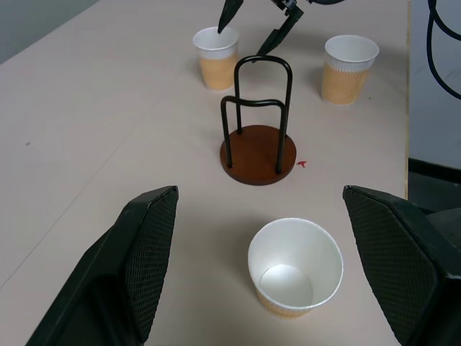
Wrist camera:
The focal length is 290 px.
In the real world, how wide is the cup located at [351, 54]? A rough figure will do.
approx. 2 inches

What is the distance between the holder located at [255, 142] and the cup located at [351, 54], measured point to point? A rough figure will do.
approx. 8 inches

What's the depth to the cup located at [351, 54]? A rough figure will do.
approx. 16 inches

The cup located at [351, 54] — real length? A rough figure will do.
approx. 4 inches

